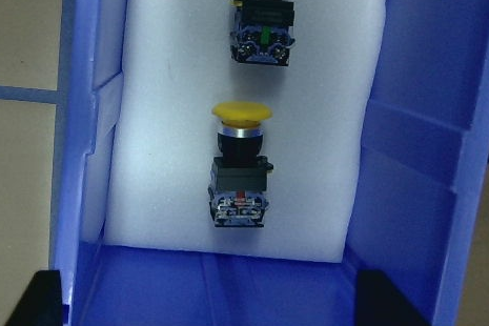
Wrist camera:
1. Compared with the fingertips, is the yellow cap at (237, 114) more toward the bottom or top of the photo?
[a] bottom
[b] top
b
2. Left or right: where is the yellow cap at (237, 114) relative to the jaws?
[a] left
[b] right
b
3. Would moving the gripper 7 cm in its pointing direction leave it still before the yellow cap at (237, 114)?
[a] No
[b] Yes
b
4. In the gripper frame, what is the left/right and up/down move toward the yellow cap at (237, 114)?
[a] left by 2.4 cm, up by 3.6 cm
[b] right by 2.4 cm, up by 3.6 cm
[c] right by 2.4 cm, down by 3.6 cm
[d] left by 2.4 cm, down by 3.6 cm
b
